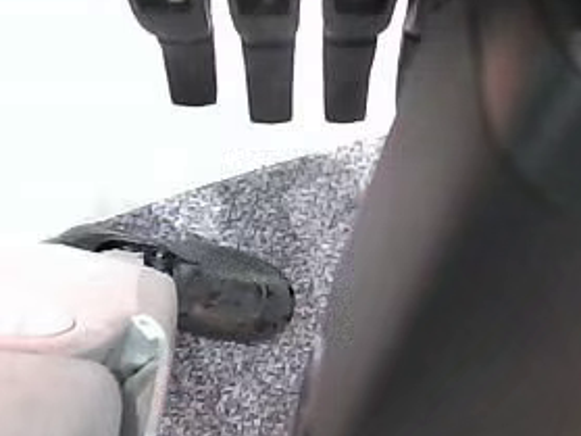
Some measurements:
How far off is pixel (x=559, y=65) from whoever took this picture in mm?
55 mm
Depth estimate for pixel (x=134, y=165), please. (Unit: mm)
513 mm
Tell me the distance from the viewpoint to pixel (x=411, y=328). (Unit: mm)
73 mm
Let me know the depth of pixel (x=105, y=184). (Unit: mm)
512 mm
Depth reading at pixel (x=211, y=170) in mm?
518 mm
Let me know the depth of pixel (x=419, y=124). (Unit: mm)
72 mm
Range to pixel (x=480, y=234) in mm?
64 mm
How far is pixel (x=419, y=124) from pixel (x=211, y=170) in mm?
454 mm
